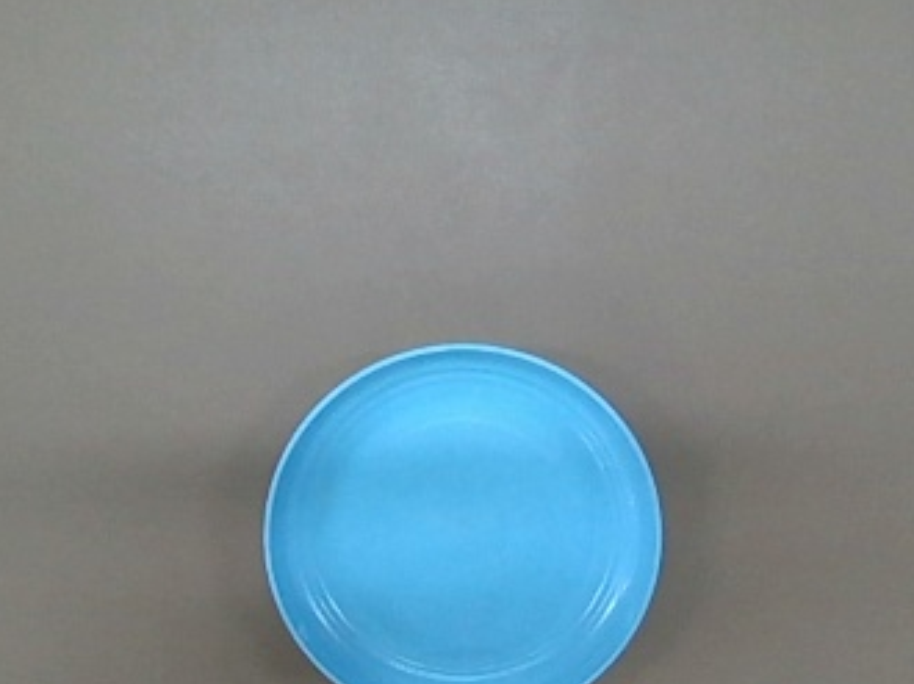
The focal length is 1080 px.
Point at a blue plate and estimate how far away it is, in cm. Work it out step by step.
Location: (461, 508)
Edge pixels: (267, 535), (660, 535)
Span in the image = 660 - 267 = 393 px
True span: about 19.6 cm
Depth = focal length * true span / span in the image = 1080 * 19.6 / 393 = 53.9 cm
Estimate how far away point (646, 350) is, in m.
0.54
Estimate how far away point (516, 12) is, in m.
0.52
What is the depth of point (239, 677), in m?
0.57
